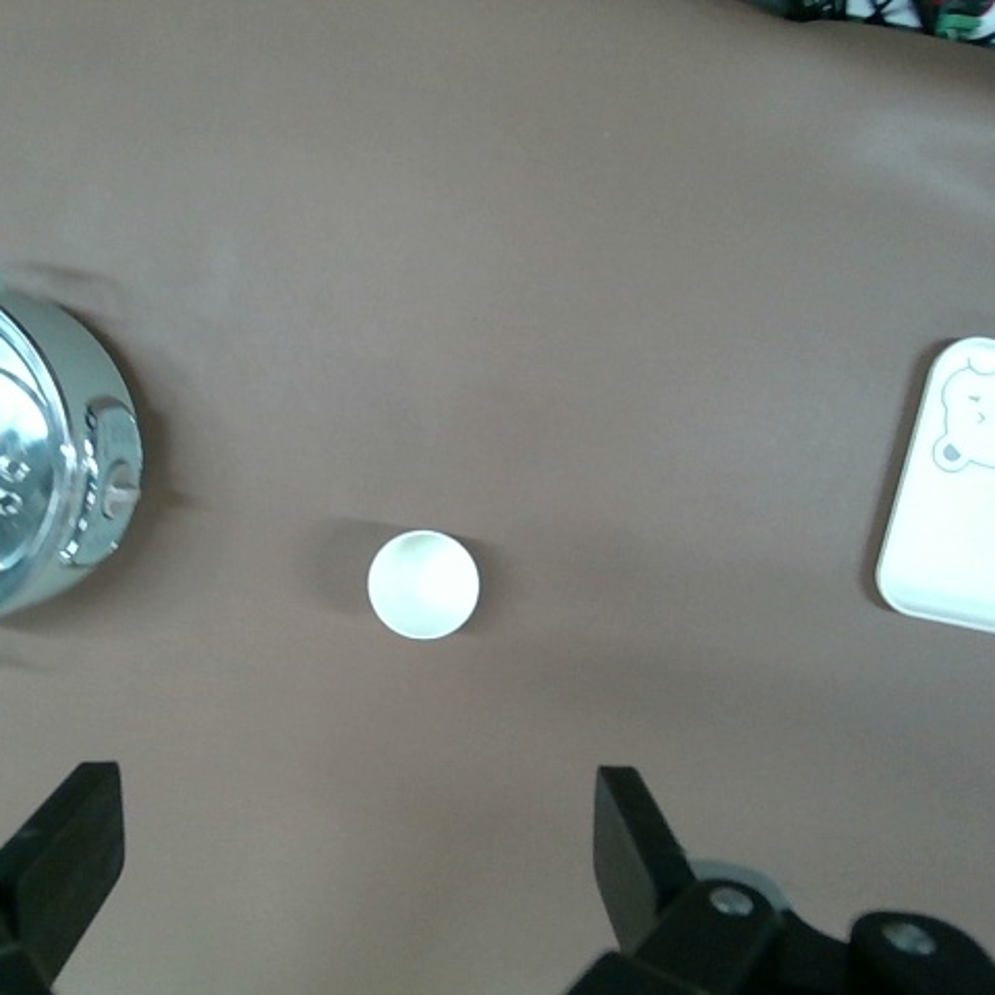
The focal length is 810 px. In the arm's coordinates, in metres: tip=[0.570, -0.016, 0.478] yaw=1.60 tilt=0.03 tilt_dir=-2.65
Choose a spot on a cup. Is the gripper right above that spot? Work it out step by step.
Cup: at (423, 581)
Where the gripper would land: (404, 562)
Error right in the picture ≈ 0.014 m
Error up in the picture ≈ -0.014 m
Picture right, in the arm's axes = (cos(yaw), sin(yaw)) = (cos(1.60), sin(1.60)) = (-0.029, 1.000)
Picture up, in the arm's axes = (-sin(yaw), cos(yaw)) = (-1.000, -0.029)
Move = error right × picture right + error up × picture up = 0.014 × (-0.029, 1.000) + (-0.014) × (-1.000, -0.029) = (0.014, 0.014) m
Target = tip + move = (0.570, -0.016) + (0.014, 0.014) = (0.584, -0.002) m
Distance to move = √(0.014² + 0.014²) = 0.01980 m
Lined up (within 0.02 m)? 0.01980 < 0.02, so yes
